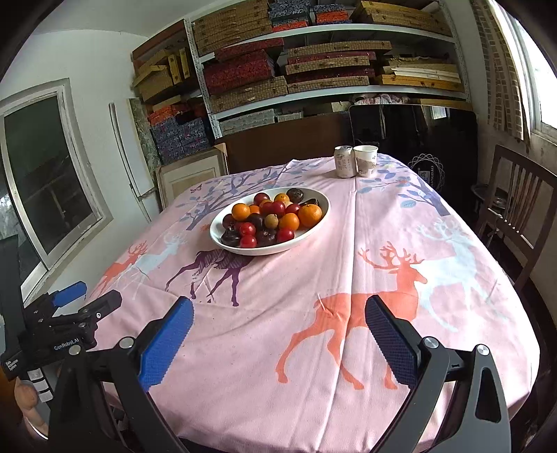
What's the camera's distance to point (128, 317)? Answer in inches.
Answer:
11.9 inches
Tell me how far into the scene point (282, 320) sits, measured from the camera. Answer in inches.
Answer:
10.2 inches
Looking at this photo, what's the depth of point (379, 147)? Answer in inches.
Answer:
44.6 inches
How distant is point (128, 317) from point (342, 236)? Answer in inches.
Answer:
16.8 inches
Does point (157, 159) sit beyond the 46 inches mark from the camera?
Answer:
yes
